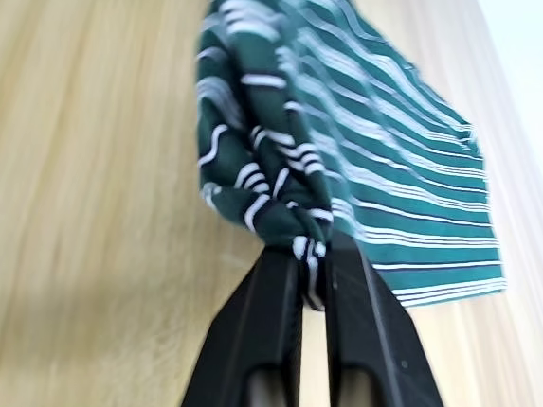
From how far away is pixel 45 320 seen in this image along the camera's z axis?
0.357ft

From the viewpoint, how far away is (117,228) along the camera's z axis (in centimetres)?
12.8

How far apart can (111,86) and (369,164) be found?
0.151m

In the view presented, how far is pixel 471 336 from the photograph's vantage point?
22.5 cm

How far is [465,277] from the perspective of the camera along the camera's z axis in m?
0.219

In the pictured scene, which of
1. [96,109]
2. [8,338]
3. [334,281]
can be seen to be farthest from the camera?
[96,109]

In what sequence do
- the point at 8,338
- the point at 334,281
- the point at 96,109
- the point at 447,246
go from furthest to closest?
1. the point at 447,246
2. the point at 96,109
3. the point at 8,338
4. the point at 334,281

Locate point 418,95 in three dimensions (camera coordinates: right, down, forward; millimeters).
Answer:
(136, -100, 264)

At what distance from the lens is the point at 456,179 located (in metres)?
0.254

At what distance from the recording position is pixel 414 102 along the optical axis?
0.255 m

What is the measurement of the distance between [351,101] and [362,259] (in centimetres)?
15.8

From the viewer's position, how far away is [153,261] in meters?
0.129

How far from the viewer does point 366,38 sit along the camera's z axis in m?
0.232

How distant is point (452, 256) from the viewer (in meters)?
0.213

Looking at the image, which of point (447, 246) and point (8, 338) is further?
point (447, 246)

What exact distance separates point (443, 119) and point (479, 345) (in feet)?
0.687

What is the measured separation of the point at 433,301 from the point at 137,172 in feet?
0.667

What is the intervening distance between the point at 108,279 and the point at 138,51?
0.392ft

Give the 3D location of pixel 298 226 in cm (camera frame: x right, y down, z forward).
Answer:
(0.7, 0.6, 7.8)

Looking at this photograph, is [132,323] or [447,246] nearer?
[132,323]

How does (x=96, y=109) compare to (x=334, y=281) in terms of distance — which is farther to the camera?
(x=96, y=109)

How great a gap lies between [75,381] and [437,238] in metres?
0.223

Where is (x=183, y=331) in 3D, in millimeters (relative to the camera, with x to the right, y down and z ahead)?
(-38, 56, 125)
